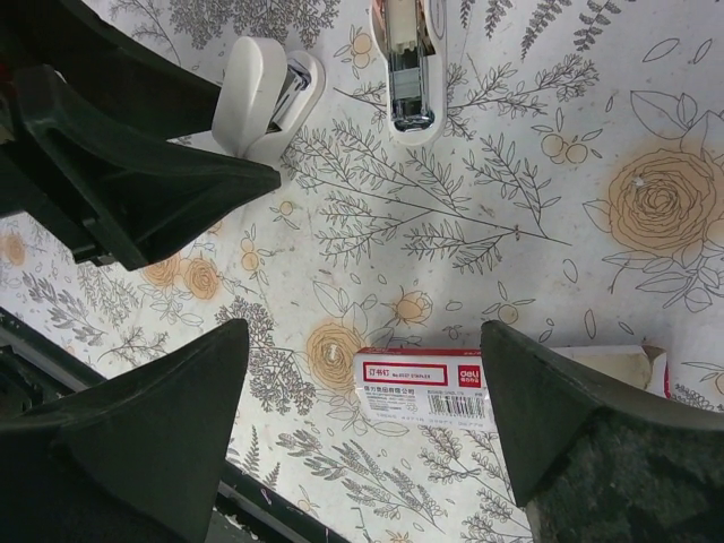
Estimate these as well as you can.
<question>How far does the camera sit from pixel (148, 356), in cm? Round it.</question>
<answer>32</answer>
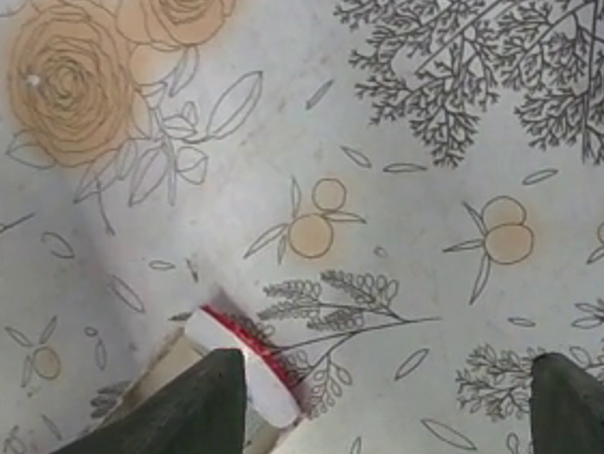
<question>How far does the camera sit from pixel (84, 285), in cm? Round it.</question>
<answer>23</answer>
